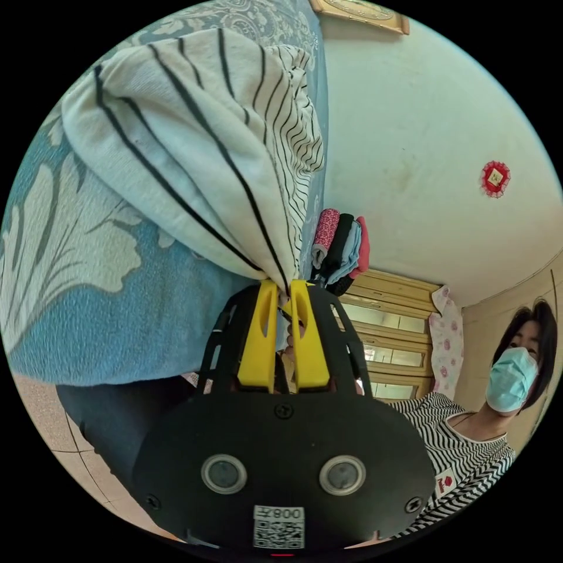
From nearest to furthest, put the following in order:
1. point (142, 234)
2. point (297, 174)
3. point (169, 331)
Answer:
1. point (142, 234)
2. point (169, 331)
3. point (297, 174)

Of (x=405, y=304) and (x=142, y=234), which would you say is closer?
(x=142, y=234)

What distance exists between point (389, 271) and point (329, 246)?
146.0 cm

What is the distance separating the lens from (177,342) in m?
0.117

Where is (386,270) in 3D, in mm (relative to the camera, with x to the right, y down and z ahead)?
(1415, -233, 2006)

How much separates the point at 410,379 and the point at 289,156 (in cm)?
245.2

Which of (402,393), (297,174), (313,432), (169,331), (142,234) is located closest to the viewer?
(313,432)

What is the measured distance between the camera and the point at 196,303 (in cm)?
13.3

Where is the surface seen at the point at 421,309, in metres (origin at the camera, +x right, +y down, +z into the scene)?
(1.871, 0.310, 1.757)

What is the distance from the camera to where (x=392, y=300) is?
1.855 metres

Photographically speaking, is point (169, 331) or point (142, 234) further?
point (169, 331)

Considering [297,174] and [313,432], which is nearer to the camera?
[313,432]

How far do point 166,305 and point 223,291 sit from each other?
7.4 centimetres

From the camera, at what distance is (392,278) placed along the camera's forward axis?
194.7cm

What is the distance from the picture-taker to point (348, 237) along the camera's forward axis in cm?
115.3

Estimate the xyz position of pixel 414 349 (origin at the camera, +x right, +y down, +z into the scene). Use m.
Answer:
(1.701, 0.805, 1.647)

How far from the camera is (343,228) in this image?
1163mm

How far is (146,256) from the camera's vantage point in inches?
3.11

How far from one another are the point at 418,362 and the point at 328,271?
184.5 cm

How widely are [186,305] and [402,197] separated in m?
1.475

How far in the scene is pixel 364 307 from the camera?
189.6 centimetres

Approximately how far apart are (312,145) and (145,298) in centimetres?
41.3

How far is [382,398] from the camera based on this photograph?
1.529 metres
